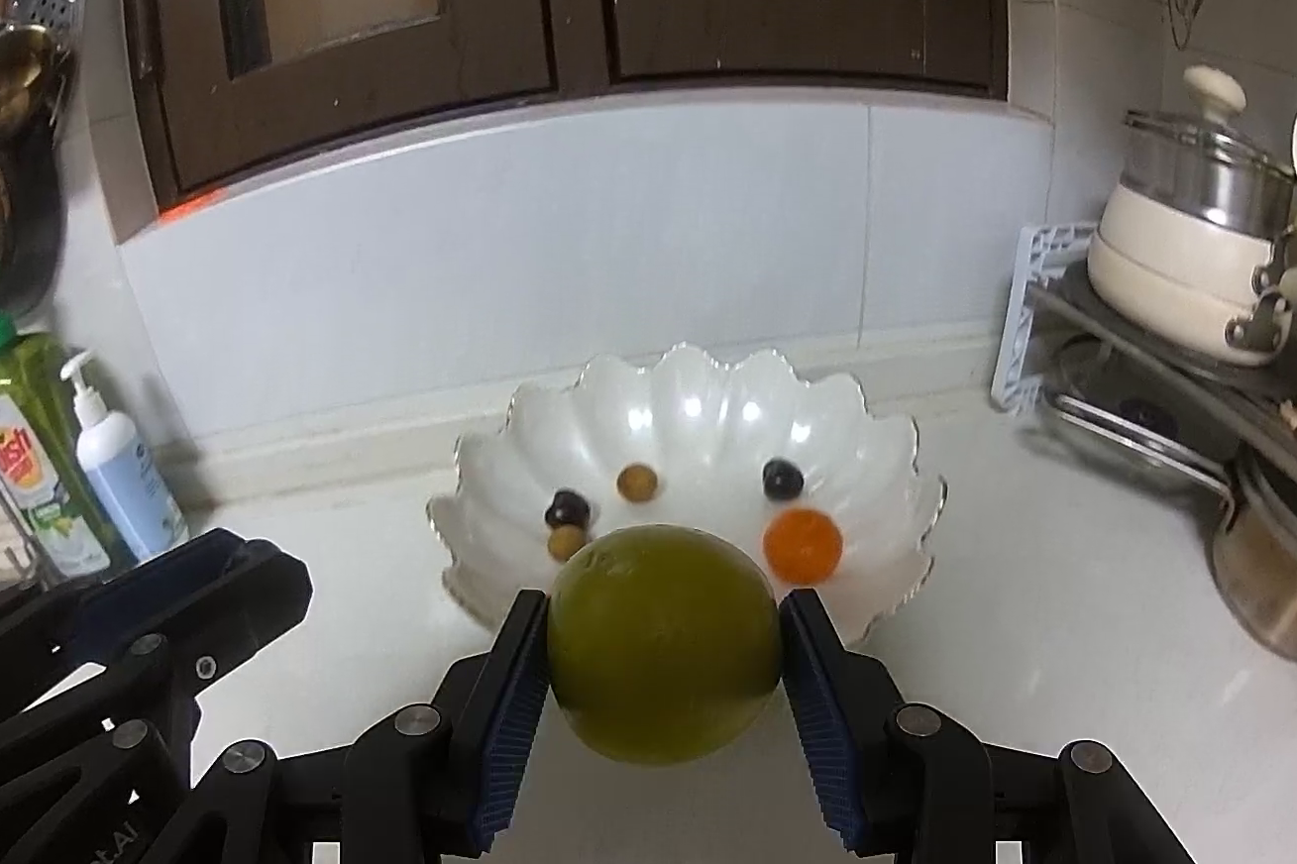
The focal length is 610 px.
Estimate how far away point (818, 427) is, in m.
0.406
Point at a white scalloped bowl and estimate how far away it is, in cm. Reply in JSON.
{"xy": [693, 417], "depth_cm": 44.3}
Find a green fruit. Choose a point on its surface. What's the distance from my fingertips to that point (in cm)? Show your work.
Where the fingertips would meet: pixel (671, 608), depth ≈ 12.9 cm
Green fruit: pixel (659, 618), depth ≈ 9.9 cm
Forward = object depth − fingertip depth = 9.9 − 12.9 = -3.0 cm
Right of the fingertips ≈ -0.2 cm
Down from the fingertips ≈ -0.7 cm
Total distance = √(forward² + right² + down²) = √((-3.0)² + (-0.2)² + (-0.7)²) = 3.1 cm
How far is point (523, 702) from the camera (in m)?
0.092
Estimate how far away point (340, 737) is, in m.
0.272
